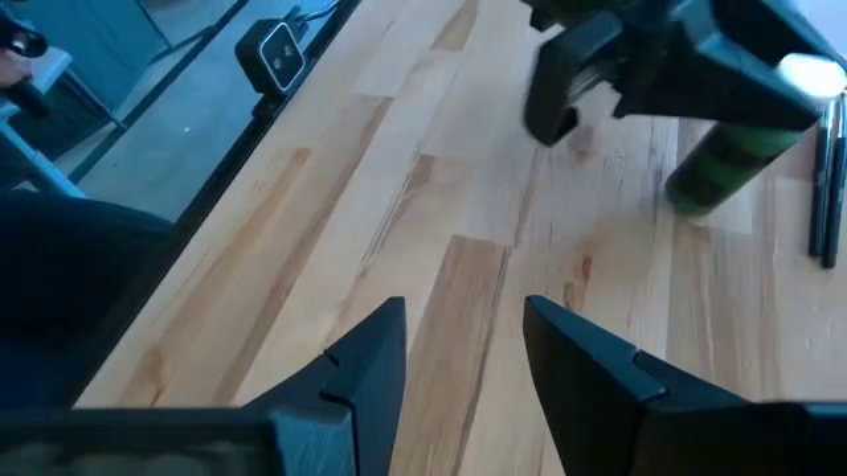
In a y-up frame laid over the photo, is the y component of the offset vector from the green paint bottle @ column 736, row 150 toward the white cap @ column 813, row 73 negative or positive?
Positive.
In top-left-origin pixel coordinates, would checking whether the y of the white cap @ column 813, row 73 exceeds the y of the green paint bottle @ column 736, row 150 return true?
No.
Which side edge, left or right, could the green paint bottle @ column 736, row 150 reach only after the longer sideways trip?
Left.
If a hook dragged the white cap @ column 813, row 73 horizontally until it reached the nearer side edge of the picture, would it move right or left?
Right.
